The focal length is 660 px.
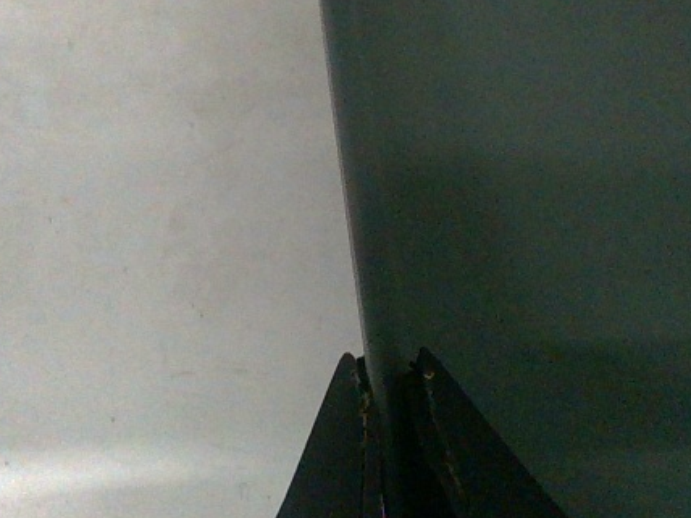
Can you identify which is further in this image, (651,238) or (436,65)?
(436,65)

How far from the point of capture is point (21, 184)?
0.740 ft

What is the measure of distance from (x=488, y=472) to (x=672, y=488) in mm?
45

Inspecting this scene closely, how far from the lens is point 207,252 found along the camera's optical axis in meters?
0.21

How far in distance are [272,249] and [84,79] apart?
0.376 ft

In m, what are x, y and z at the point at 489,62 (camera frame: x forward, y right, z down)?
(0.144, 0.032, -0.044)

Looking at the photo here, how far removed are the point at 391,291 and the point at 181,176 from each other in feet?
0.46

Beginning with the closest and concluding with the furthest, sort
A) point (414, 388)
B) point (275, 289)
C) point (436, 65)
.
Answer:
point (414, 388)
point (436, 65)
point (275, 289)

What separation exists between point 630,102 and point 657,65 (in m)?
0.01

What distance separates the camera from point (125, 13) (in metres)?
0.28

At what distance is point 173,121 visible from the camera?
0.24 metres

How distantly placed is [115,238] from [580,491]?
165 mm

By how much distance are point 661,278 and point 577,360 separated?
0.079ft

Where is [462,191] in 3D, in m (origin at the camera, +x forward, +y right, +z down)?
(0.126, 0.022, -0.013)

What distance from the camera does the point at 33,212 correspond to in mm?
219

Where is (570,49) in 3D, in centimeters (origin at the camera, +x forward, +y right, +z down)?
(14.8, 5.1, -4.8)

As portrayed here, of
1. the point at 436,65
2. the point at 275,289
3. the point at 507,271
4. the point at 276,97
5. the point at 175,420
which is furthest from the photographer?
the point at 276,97

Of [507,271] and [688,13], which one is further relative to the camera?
[688,13]

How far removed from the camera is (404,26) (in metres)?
0.15

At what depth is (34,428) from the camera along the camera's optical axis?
17.6 centimetres

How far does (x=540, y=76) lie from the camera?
0.14 metres

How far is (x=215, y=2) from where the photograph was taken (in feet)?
0.92

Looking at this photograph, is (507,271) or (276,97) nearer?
(507,271)
